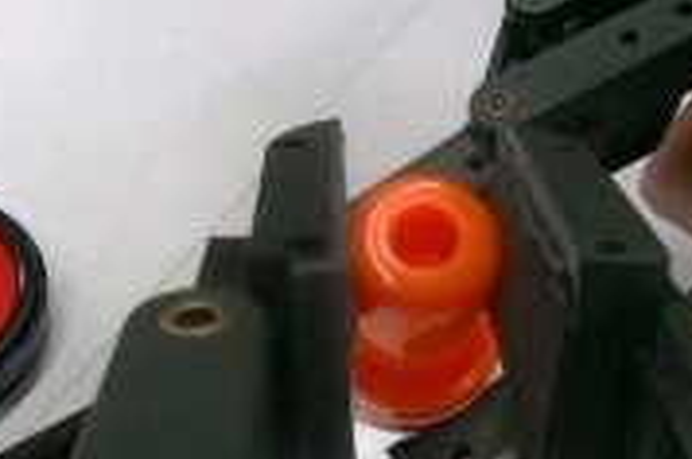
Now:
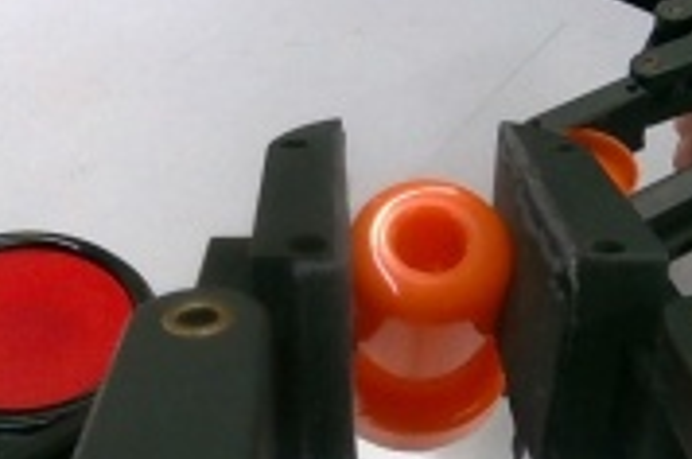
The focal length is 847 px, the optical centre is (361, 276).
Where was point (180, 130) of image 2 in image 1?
[72, 55]
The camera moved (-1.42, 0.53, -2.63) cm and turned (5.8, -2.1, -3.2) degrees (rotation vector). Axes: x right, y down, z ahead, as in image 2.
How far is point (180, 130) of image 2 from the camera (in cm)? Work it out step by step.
Same point in image 1: (72, 55)
Lens distortion: small
With the camera's turn undone = (72, 55) rotated by (-5.8, 2.1, 3.2) degrees = (122, 132)
Parallax in x = 122 - 180 = -58 px
Pixels from centre = 122 - 361 = -239 px
Depth = (focal length · move right - pixels from centre · move ahead) / parallax = (847 · (-1.42) - (-239) · (-2.63)) / (-58) = (-1202.74 - 628.57) / (-58) = -1831.31 / (-58) = 31.6 cm
